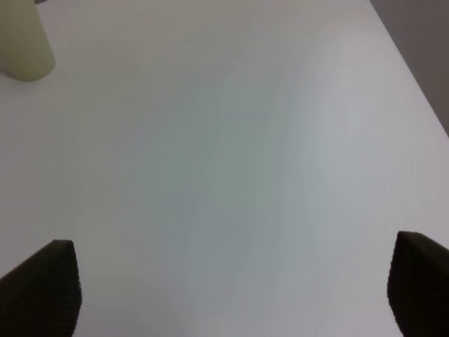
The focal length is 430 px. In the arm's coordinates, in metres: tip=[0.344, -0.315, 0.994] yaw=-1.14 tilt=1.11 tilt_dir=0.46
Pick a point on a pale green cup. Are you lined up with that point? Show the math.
Pale green cup: at (25, 42)
Going straight down, the gripper lands: below the image
Gap right in the image ~ -0.218 m
Gap up in the image ~ 0.359 m
Image right, in the arm's axes = (cos(yaw), sin(yaw)) = (cos(-1.14), sin(-1.14)) = (0.418, -0.909)
Image up, in the arm's axes = (-sin(yaw), cos(yaw)) = (0.909, 0.418)
Move = gap right * image right + gap up * image up = -0.218 * (0.418, -0.909) + 0.359 * (0.909, 0.418) = (0.235, 0.348) m
New position = tip + move = (0.344, -0.315) + (0.235, 0.348) = (0.579, 0.033) m
Distance to move = sqrt(0.235**2 + 0.348**2) = 0.420 m
Lined up (within 0.02 m)? 0.420 >= 0.02, so no
